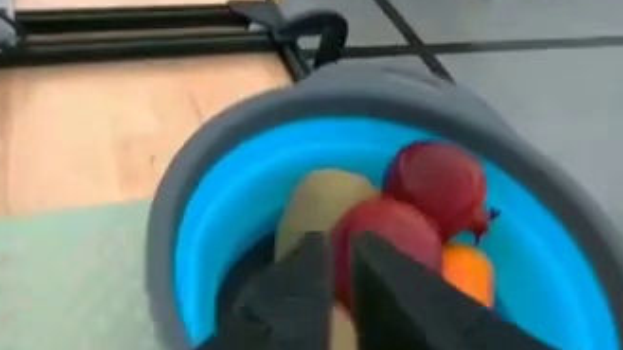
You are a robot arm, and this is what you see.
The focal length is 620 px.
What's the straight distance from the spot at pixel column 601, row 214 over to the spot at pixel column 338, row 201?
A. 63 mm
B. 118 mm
B. 118 mm
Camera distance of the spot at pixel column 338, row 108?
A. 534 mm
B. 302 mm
B. 302 mm
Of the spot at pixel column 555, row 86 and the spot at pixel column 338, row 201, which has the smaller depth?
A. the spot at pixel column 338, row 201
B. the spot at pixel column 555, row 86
A. the spot at pixel column 338, row 201
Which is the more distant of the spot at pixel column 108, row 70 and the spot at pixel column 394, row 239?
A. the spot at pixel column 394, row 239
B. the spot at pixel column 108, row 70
B. the spot at pixel column 108, row 70
